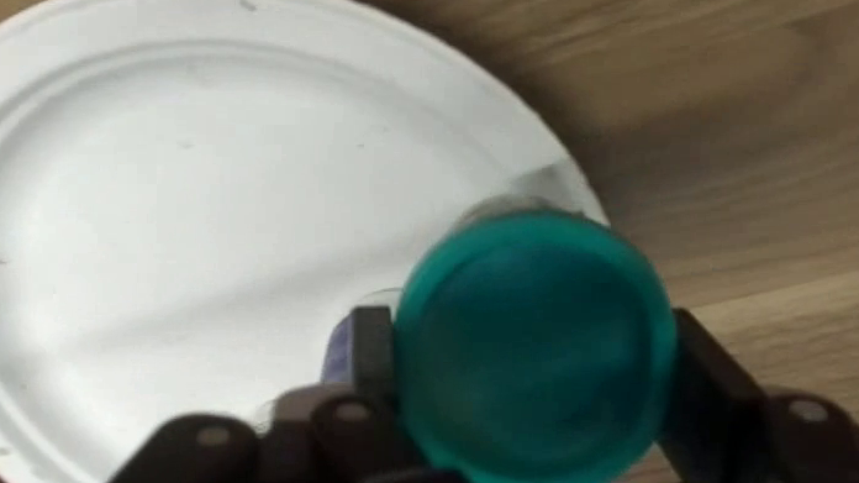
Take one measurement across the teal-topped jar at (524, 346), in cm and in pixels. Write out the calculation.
Actual span: about 5.2 cm
Edge pixels: (429, 250), (638, 460)
Span in the image = sqrt((638 - 429)^2 + (460 - 250)^2) = 296 px
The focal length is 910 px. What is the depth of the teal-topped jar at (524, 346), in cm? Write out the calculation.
Depth = focal length * actual span / span in the image = 910 * 5.2 / 296 = 16.0 cm
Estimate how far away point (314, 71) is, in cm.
22.8
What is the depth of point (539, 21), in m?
0.229
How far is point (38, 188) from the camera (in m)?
0.268
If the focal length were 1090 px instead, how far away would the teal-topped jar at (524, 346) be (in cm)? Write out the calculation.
Depth = focal length * actual span / span in the image = 1090 * 5.2 / 296 = 19.1 cm
